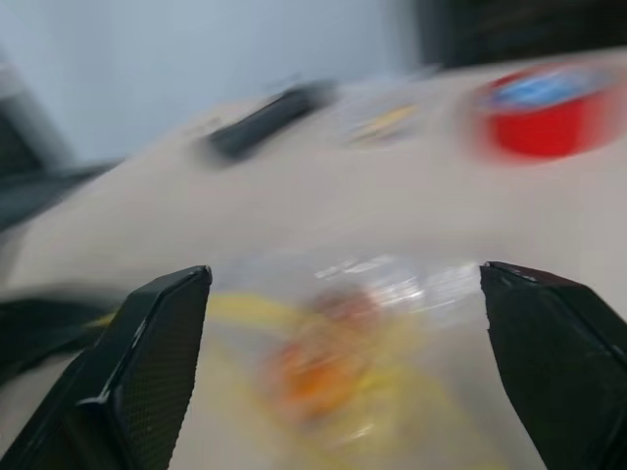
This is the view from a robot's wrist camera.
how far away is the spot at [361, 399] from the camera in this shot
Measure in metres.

I'd say 0.198 metres.

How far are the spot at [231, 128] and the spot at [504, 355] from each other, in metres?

About 0.495 metres, straight-line.

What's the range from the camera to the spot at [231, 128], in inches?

Roughly 20.7 inches.

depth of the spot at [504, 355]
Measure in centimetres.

It's 8.6 centimetres away.

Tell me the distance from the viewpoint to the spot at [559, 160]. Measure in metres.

The camera is 0.328 metres from the spot at [559, 160].

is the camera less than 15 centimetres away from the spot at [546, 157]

no

